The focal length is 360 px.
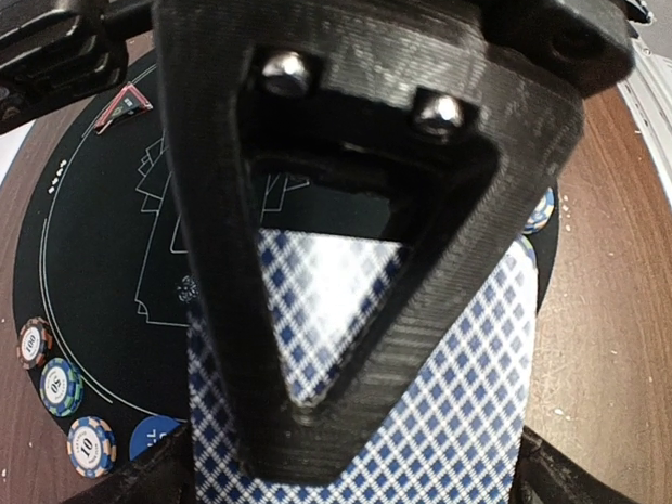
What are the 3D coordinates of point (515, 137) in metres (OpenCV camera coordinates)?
(0.025, -0.016, 0.045)

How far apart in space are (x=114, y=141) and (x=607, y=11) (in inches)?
14.72

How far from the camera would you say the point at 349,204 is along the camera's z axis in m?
0.228

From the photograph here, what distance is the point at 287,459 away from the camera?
0.174 ft

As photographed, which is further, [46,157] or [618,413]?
[46,157]

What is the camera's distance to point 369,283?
0.199ft

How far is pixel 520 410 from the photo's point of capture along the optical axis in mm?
61

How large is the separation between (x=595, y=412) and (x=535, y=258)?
0.098 metres

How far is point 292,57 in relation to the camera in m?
0.041

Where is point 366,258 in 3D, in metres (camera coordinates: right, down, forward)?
(0.005, 0.001, 0.061)

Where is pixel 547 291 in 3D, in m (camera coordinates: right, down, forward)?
(0.124, 0.022, 0.189)

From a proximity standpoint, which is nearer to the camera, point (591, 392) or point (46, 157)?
point (591, 392)

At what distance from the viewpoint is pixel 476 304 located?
0.201 ft

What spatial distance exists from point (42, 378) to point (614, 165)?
1.493 feet

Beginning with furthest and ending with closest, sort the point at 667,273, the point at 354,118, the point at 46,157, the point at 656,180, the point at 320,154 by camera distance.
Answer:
the point at 46,157 → the point at 656,180 → the point at 667,273 → the point at 320,154 → the point at 354,118

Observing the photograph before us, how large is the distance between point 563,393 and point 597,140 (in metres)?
0.198

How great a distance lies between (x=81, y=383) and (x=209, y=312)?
0.235m

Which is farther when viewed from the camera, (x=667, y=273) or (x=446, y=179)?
(x=667, y=273)

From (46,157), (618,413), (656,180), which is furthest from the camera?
(46,157)

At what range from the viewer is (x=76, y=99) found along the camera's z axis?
0.071 meters

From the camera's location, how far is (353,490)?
0.058 meters

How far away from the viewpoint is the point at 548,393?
16.5cm
